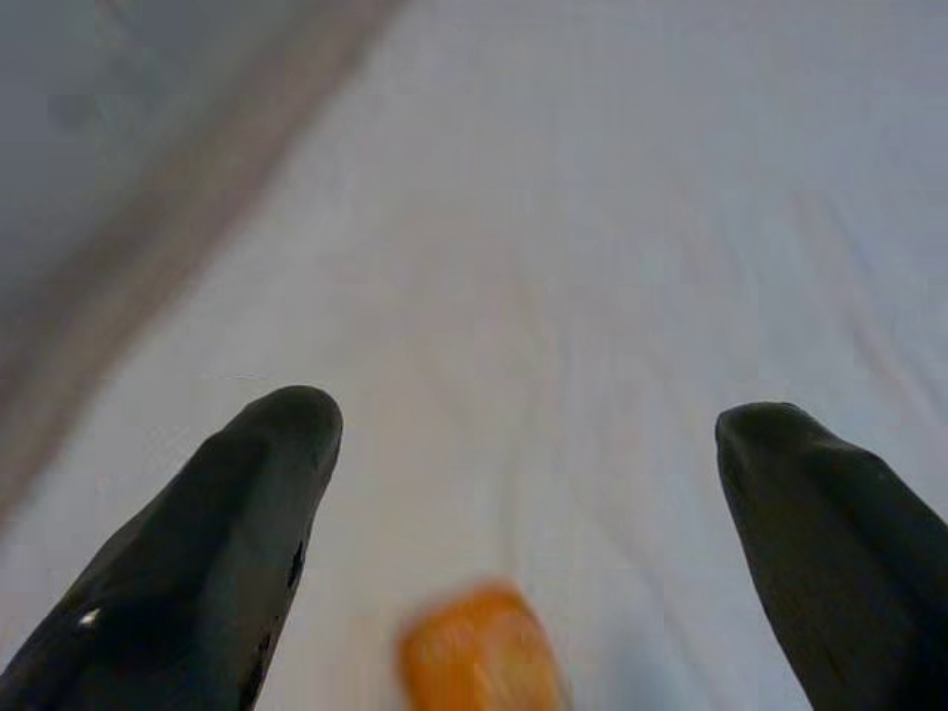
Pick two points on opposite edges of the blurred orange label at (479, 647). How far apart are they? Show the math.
Real size ~ 6.5 cm
Edge pixels: (397, 647), (550, 647)
Apparent size = 550 - 397 = 153 px
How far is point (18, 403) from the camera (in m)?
0.33
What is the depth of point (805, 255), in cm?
38.2
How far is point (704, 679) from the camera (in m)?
0.23
